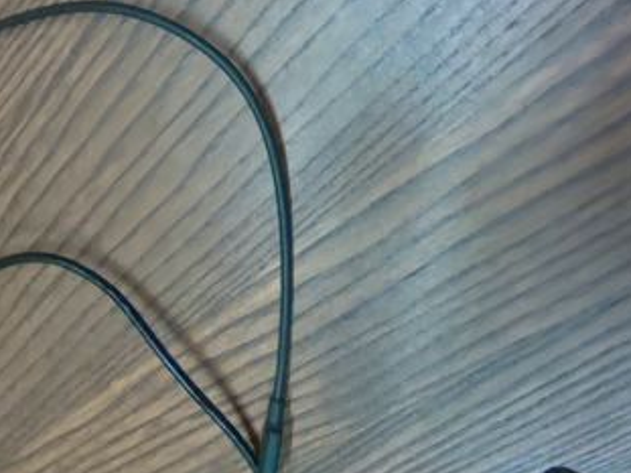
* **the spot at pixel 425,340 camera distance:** 243 millimeters
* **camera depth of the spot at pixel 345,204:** 238 millimeters
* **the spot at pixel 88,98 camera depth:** 253 millimeters
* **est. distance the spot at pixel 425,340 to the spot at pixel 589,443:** 64 millimeters
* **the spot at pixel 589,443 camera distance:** 238 millimeters
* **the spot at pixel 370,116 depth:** 229 millimeters
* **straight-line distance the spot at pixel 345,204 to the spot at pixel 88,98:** 110 millimeters
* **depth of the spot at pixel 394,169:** 231 millimeters
